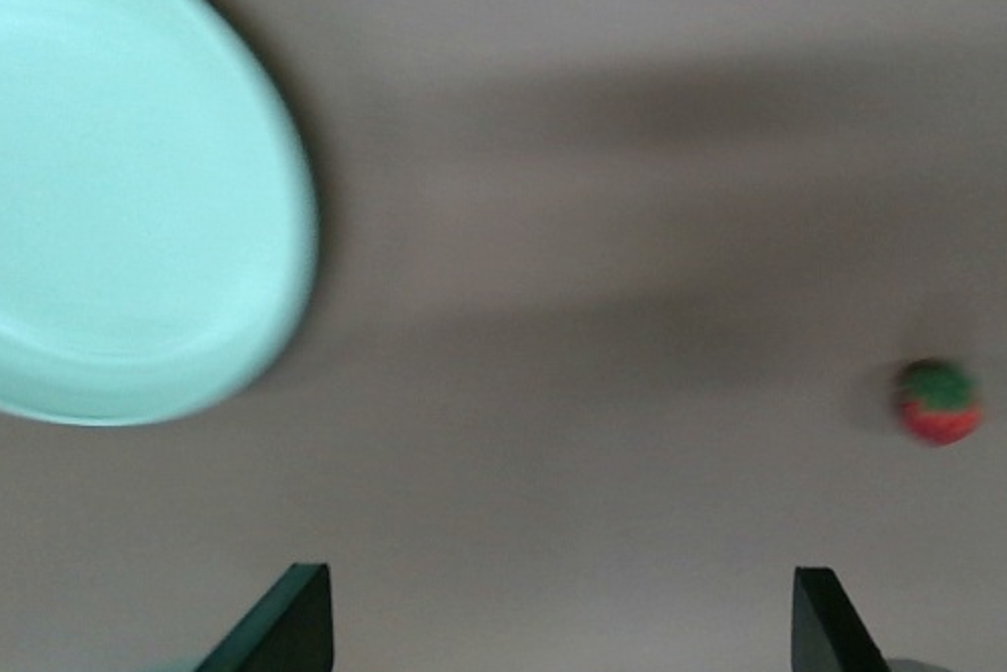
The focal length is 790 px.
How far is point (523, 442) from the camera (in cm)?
34.7
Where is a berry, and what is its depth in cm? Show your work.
Location: (937, 402)
Endpoints: (928, 360), (945, 443)
Size in the image = sqrt((945 - 928)^2 + (443 - 360)^2) = 85 px
Physical size: about 3.4 cm
Distance = focal length * physical size / size in the image = 790 * 3.4 / 85 = 31.6 cm
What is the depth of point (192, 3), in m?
0.257
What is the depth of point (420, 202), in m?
0.307
